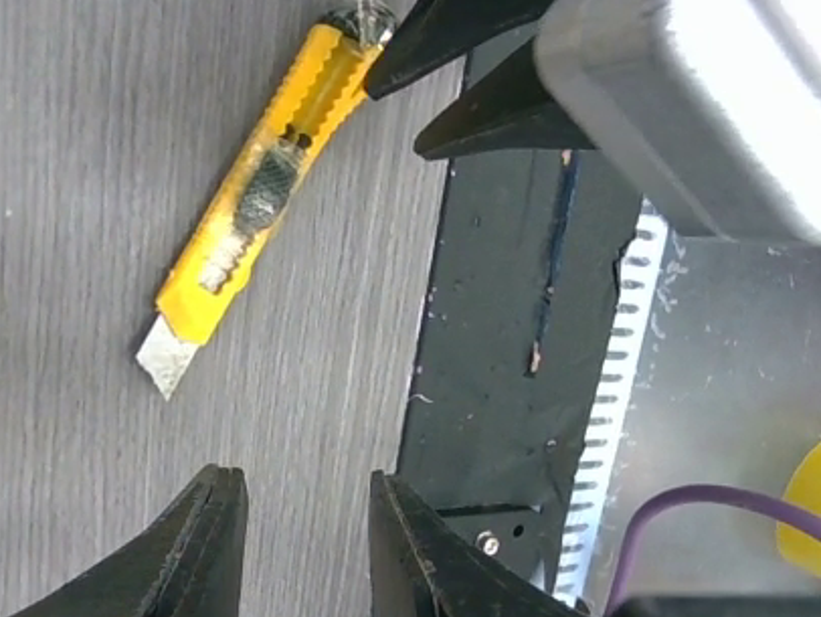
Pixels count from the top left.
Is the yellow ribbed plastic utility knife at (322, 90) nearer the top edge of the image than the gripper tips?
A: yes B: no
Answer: A
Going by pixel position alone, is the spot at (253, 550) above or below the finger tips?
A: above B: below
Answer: B
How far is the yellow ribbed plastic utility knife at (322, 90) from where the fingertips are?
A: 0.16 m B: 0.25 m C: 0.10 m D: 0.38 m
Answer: A
